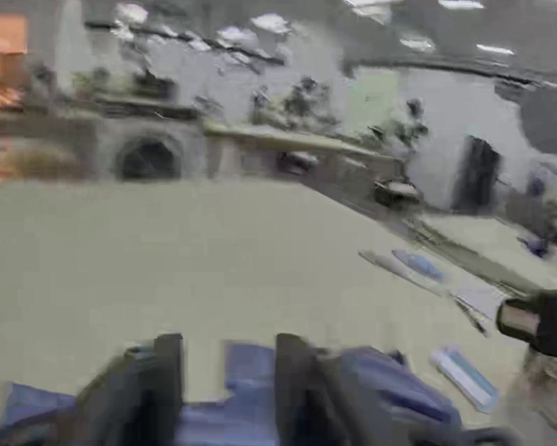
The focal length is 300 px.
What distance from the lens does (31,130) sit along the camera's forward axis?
111.1 centimetres

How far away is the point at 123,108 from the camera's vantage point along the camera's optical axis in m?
1.288

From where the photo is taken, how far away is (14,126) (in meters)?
1.038

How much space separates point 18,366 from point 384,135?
4.660 m

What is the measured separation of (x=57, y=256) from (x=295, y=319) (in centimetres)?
47.2

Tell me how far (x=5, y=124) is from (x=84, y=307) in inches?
53.93

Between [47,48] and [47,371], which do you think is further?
[47,48]

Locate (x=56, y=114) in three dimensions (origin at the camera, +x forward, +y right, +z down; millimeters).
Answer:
(1215, -1169, -580)

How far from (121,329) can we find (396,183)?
430.5cm

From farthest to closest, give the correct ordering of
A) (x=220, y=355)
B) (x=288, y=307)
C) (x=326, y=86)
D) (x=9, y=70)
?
(x=326, y=86) > (x=9, y=70) > (x=288, y=307) > (x=220, y=355)

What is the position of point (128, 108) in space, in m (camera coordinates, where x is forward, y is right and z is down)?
(1.304, -0.749, -0.585)

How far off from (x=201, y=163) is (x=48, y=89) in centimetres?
101.8

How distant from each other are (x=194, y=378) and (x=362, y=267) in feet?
1.737

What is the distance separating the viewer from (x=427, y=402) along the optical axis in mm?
325

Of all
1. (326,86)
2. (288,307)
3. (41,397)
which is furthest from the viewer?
(326,86)

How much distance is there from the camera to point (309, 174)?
491.9 centimetres

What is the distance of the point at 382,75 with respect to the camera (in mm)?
4959

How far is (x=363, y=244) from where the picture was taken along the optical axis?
0.905 m

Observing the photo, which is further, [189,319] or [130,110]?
[130,110]

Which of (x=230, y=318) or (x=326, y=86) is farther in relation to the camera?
(x=326, y=86)

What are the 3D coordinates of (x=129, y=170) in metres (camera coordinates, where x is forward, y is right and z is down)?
(1.462, -0.806, -0.285)

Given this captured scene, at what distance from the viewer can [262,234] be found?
818 millimetres

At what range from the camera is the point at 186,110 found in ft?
4.906
